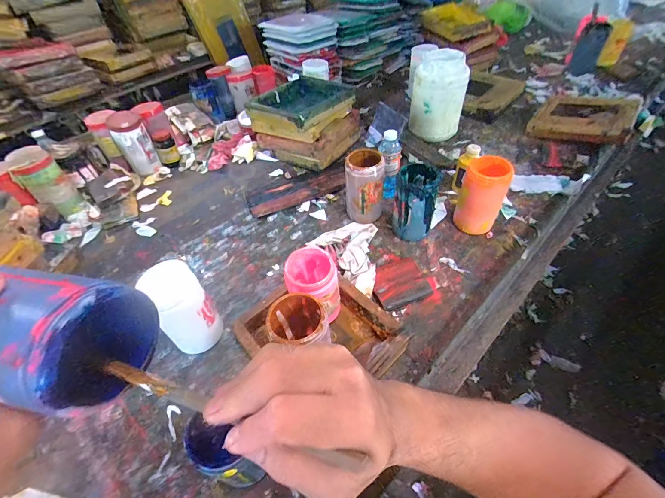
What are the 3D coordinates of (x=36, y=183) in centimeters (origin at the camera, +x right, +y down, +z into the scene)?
(-79.3, -17.4, 87.0)

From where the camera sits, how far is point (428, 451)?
248mm

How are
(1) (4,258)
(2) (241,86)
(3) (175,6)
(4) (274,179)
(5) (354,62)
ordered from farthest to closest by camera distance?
1. (3) (175,6)
2. (5) (354,62)
3. (2) (241,86)
4. (4) (274,179)
5. (1) (4,258)

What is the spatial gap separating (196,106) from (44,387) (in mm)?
1298

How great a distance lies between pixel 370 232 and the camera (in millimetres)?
822

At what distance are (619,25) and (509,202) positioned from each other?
0.99 meters

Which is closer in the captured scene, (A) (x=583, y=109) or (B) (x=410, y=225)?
(B) (x=410, y=225)

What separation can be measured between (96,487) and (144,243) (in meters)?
0.56

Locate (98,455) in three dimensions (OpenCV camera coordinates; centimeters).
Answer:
(-38.1, 33.7, 52.8)

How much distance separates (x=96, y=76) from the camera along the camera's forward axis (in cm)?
144.8

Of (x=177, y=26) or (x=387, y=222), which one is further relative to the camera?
(x=177, y=26)

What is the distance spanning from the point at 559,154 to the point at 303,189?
2.617 feet

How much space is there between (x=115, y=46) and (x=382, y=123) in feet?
4.91

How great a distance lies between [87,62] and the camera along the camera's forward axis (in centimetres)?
142.2

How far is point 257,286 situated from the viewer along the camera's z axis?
0.75 metres

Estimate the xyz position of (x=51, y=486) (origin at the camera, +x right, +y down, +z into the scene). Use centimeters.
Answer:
(-43.5, 36.8, 50.3)

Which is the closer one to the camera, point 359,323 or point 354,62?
point 359,323

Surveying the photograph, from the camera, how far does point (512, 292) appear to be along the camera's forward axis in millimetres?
712

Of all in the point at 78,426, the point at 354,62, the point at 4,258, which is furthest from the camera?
the point at 354,62

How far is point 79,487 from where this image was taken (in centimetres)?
50.3

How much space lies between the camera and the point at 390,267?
0.73m

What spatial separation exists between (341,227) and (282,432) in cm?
69.7

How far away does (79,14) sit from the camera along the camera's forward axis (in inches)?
59.59
